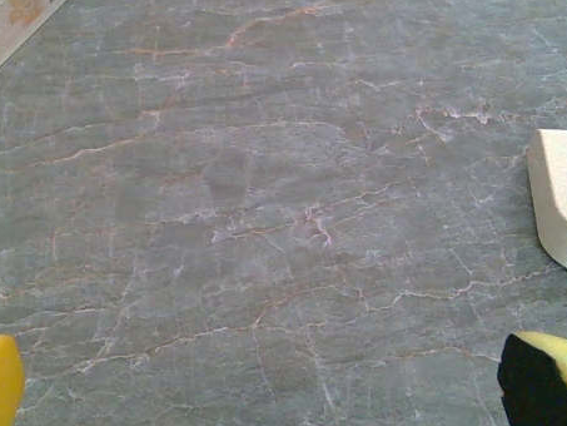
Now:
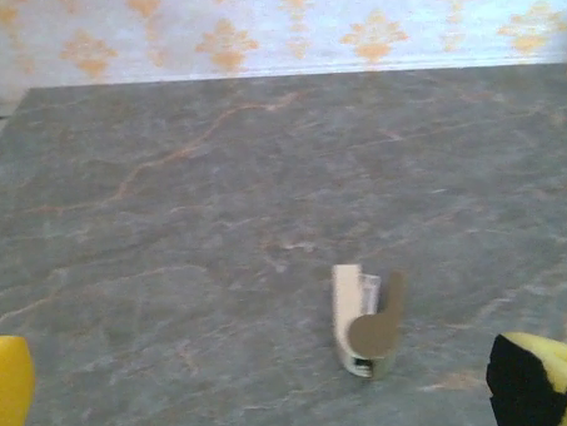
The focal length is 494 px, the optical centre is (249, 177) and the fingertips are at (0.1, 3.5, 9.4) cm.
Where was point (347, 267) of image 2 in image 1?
[559, 132]
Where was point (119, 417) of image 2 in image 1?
[223, 281]
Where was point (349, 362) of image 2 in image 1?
[564, 254]
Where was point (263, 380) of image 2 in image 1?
[429, 262]
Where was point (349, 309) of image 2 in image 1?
out of view
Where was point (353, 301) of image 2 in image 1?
out of view
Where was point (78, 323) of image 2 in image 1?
[171, 169]
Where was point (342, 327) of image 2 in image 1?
[564, 199]
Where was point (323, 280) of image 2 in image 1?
[508, 156]
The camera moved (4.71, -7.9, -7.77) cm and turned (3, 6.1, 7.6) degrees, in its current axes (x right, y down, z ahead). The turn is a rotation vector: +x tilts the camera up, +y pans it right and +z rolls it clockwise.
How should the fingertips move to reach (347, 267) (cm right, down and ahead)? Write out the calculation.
Match in image 1: (559, 132)
Lens distortion: small
Corrected for the turn = (559, 132) rotated by (-3, -6.1, -7.6) degrees = (483, 125)
Parallax in y = 125 − 267 = -142 px
Pixels from centre = 125 − 177 = -52 px
Depth = (focal length × move down − pixels from centre × move ahead) ÷ parallax = (494 × (-7.9) − (-52) × (-7.77)) ÷ (-142) = (-3902.6 − 404.04) ÷ (-142) = -4306.64 ÷ (-142) = 30.3 cm
Right of the camera = (x − centre x) × depth ÷ focal length = (347 − 249) × 30.3 ÷ 494 = 6.0 cm
Down from the camera = (y − centre y) × depth ÷ focal length = (267 − 177) × 30.3 ÷ 494 = 5.5 cm
Offset = (right, down, depth) − fingertips = (6.0, 5.5, 30.3) − (0.1, 3.5, 9.4) = (5.9, 2.0, 20.9) cm
Between the fingers? no
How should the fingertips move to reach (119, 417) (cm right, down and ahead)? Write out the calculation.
Match in image 1: (223, 281)
Lens distortion: small
Corrected for the turn = (223, 281) rotated by (-3, -6.1, -7.6) degrees = (185, 316)
Parallax in y = 316 − 417 = -101 px
Pixels from centre = 316 − 177 = 139 px
Depth = (focal length × move down − pixels from centre × move ahead) ÷ parallax = (494 × (-7.9) − 139 × (-7.77)) ÷ (-101) = (-3902.6 − (-1080.03)) ÷ (-101) = -2822.57 ÷ (-101) = 27.9 cm
Right of the camera ≈ -7.4 cm
Down from the camera ≈ 13.7 cm
Offset = (right, down, depth) − fingertips = (-7.4, 13.7, 27.9) − (0.1, 3.5, 9.4) = (-7.5, 10.2, 18.5) cm
Between the fingers? no
